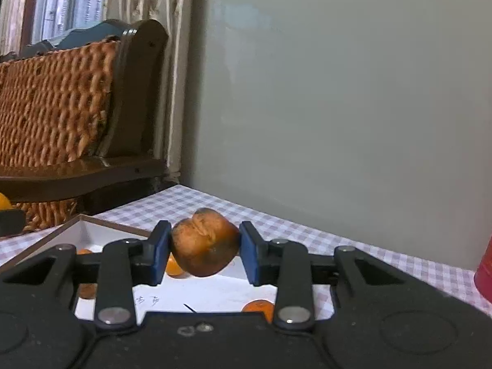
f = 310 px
In image terms, the vertical direction the orange at pixel <259, 304> must move to reach the dark brown round fruit at pixel <204, 240> is up.
toward the orange at pixel <259, 304>, the camera-relative depth direction for the dark brown round fruit at pixel <204, 240>: farther
